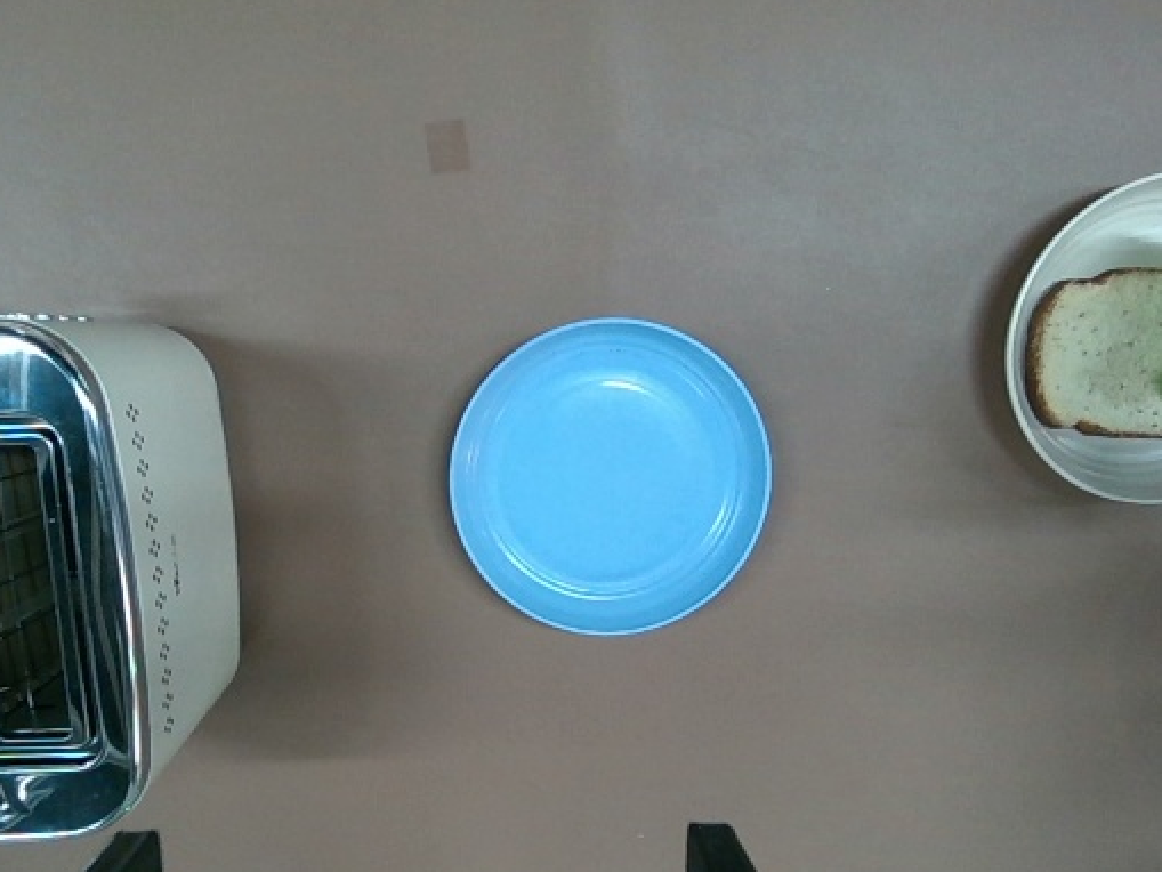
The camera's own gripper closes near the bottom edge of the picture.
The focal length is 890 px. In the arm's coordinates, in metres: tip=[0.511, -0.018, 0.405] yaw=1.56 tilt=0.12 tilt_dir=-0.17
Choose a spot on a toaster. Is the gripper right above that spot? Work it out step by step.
Toaster: pixel (55, 441)
Where the gripper would land: (482, 476)
Gap right in the picture ≈ -0.183 m
Gap up in the picture ≈ 0.048 m
Picture right, in the arm's axes = (cos(yaw), sin(yaw)) = (cos(1.56), sin(1.56)) = (0.011, 1.000)
Picture up, in the arm's axes = (-sin(yaw), cos(yaw)) = (-1.000, 0.011)
Move = gap right × picture right + gap up × picture up = -0.183 × (0.011, 1.000) + 0.048 × (-1.000, 0.011) = (-0.050, -0.182) m
Goal = tip + move = (0.511, -0.018) + (-0.050, -0.182) = (0.461, -0.200) m
Length of the move = √((-0.050)² + (-0.182)²) = 0.189 m
Lined up (within 0.02 m)? 0.189 ≥ 0.02, so no
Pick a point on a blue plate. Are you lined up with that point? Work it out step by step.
Blue plate: pixel (608, 466)
Where the gripper would land: (482, 476)
Gap right in the picture ≈ 0.080 m
Gap up in the picture ≈ 0.004 m
Picture right, in the arm's axes = (cos(yaw), sin(yaw)) = (cos(1.56), sin(1.56)) = (0.011, 1.000)
Picture up, in the arm's axes = (-sin(yaw), cos(yaw)) = (-1.000, 0.011)
Move = gap right × picture right + gap up × picture up = 0.080 × (0.011, 1.000) + 0.004 × (-1.000, 0.011) = (-0.003, 0.080) m
Goal = tip + move = (0.511, -0.018) + (-0.003, 0.080) = (0.508, 0.062) m
Length of the move = √((-0.003)² + 0.080²) = 0.080 m
Lined up (within 0.02 m)? 0.080 ≥ 0.02, so no
